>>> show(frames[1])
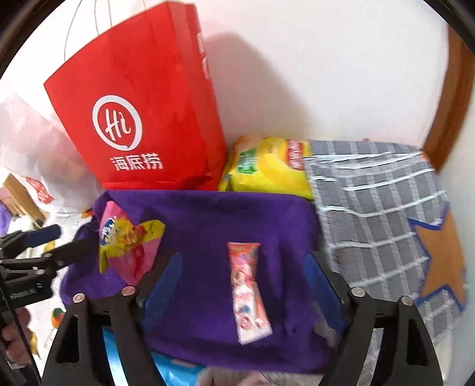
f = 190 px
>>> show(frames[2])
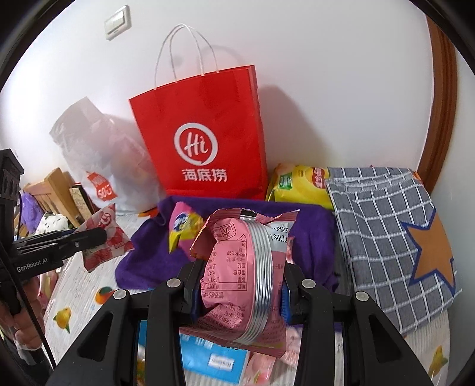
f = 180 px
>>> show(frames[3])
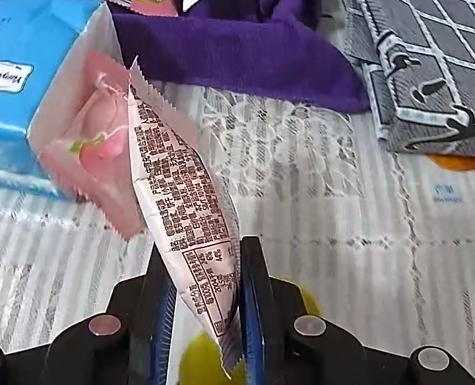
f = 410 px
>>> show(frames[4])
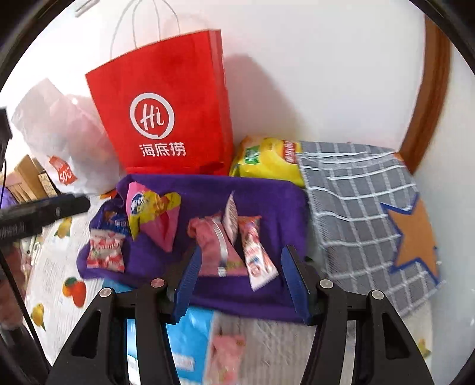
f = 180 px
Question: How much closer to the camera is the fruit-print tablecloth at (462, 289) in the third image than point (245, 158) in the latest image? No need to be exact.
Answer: 7in

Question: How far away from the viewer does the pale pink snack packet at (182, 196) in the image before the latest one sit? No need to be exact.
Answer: 4in

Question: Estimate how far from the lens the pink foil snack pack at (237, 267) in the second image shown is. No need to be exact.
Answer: 3in

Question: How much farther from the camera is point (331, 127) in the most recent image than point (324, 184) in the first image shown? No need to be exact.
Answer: 6in

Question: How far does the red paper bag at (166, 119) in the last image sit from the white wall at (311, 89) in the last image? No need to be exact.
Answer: 11in

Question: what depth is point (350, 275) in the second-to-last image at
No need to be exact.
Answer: 6in

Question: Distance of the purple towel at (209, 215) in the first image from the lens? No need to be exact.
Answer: 10in

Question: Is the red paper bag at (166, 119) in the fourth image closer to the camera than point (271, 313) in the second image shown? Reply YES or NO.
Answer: NO

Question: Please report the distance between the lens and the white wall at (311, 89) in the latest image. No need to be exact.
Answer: 12in

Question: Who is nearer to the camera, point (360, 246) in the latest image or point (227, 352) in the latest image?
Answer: point (227, 352) in the latest image

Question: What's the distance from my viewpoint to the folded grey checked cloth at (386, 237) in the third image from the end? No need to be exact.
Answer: 10in

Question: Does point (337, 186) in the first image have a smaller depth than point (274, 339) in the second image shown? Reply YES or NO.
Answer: NO

